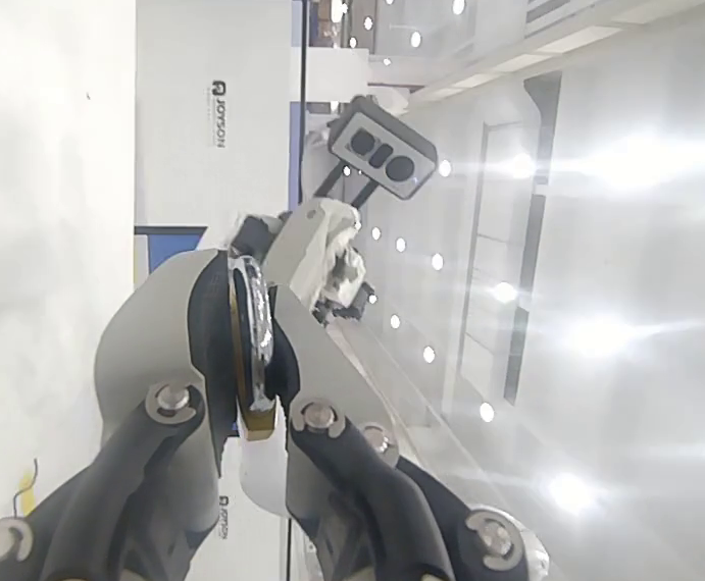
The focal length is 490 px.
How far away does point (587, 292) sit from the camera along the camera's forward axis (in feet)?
15.825

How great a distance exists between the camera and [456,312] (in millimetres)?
6185

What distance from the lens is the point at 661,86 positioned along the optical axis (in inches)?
170.49

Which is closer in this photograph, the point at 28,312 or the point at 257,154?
the point at 28,312

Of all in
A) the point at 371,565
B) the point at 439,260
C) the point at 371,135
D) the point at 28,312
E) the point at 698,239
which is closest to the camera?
the point at 371,565

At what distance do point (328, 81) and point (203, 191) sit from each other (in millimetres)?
3023

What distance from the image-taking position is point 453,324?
6202mm

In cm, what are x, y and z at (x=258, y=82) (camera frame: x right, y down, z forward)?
(-58.5, -131.8, 303.9)

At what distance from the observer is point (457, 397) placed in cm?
606.4

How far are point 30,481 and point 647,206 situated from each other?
493.4 cm

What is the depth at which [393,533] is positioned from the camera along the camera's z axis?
72 millimetres

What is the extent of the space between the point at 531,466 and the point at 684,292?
209.9 cm

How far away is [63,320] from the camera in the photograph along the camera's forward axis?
42.3cm

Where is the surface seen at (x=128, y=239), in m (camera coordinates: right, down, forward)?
(-0.340, -0.080, 0.702)

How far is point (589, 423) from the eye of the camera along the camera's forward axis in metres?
4.691

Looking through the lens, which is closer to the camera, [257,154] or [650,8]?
[257,154]

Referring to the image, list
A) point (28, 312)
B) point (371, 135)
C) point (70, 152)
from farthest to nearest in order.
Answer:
point (70, 152) > point (28, 312) > point (371, 135)

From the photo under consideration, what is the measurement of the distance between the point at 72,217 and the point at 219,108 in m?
2.861

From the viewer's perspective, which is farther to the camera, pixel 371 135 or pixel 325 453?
pixel 371 135

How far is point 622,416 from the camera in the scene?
4445mm

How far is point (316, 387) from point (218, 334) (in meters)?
0.026

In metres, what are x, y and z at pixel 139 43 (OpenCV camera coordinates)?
(-1.290, -1.526, 2.814)

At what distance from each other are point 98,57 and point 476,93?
6.084 metres
